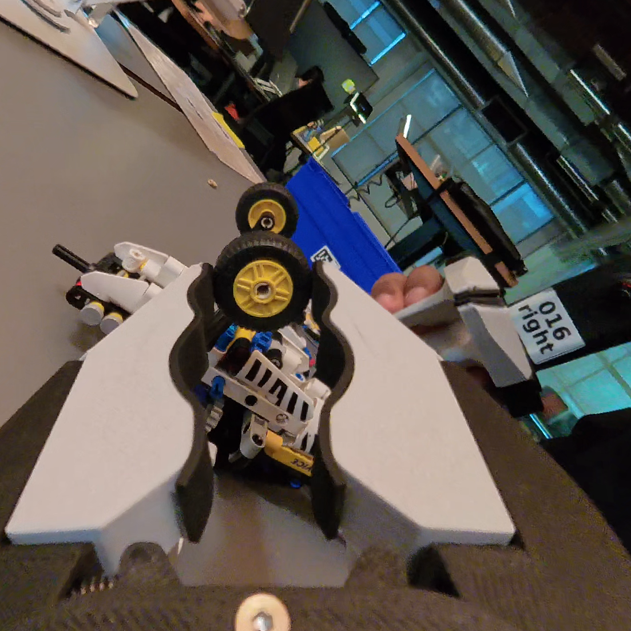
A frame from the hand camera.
How far is the spot at 281,489 from me, looking through this camera?
Options: 25.7 cm | 13.0 cm
25.7 cm
Which is closest to the camera between the spot at 292,451 and the spot at 318,486?
Options: the spot at 318,486 | the spot at 292,451
the spot at 318,486
the depth at the spot at 22,412?
Options: 7.6 cm | 1.6 cm | 0.7 cm | 3.5 cm
7.6 cm
Does the spot at 261,211 lie farther from the camera than the spot at 47,95?
Options: Yes | No
No
I'm checking: the spot at 216,467 further than 10 cm from the camera?
Options: No | Yes
Yes
